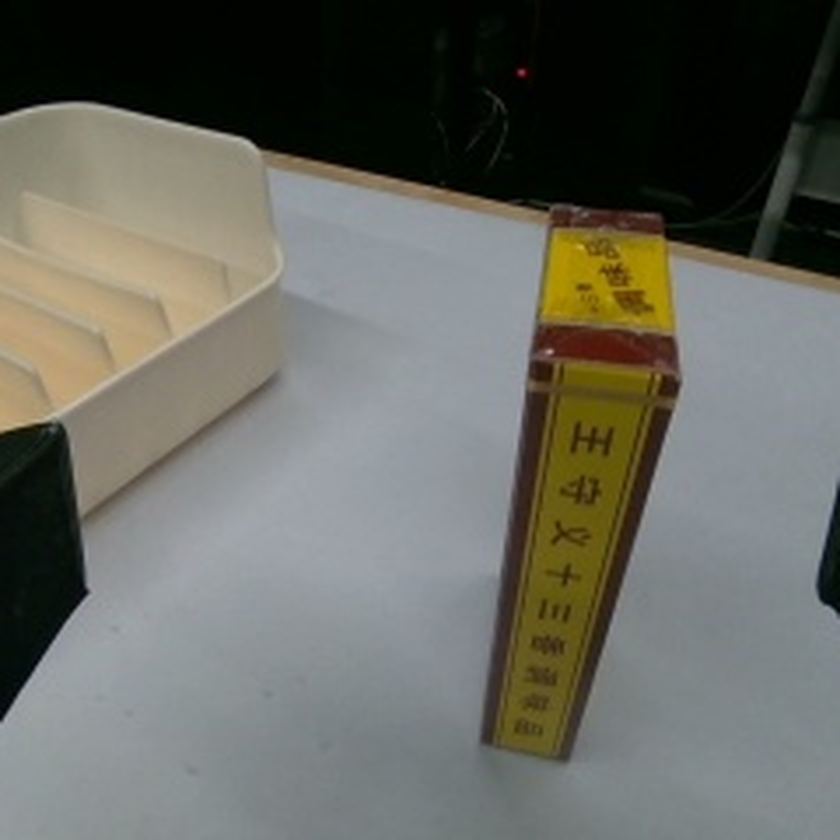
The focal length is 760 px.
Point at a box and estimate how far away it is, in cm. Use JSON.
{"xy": [607, 362], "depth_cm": 11.9}
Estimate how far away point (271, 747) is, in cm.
20.0
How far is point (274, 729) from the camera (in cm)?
20.4
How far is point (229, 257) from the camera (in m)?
0.318
